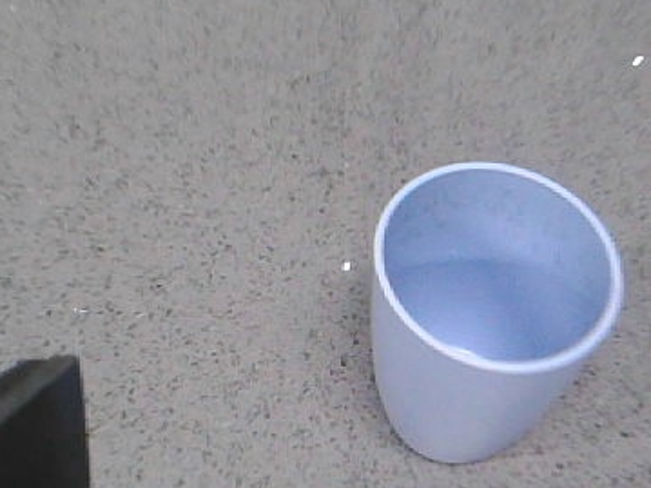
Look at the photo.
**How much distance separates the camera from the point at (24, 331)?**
roughly 37.4cm

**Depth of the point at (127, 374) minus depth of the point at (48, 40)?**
roughly -11.0cm

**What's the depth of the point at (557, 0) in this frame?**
roughly 51.3cm

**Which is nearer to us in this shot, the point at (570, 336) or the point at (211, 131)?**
the point at (570, 336)

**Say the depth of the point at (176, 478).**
roughly 34.1cm

